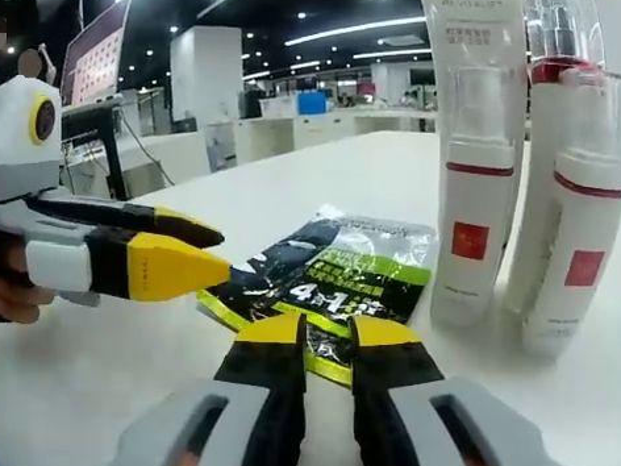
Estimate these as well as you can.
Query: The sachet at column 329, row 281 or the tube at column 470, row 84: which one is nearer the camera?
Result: The tube
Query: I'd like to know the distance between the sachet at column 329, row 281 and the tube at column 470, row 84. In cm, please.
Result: 13.4 centimetres
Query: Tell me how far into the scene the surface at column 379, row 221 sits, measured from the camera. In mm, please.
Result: 239 millimetres
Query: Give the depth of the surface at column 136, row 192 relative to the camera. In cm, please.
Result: 174.7 centimetres
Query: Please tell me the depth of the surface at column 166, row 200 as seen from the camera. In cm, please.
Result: 36.0 centimetres
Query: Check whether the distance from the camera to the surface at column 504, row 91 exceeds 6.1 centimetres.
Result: Yes
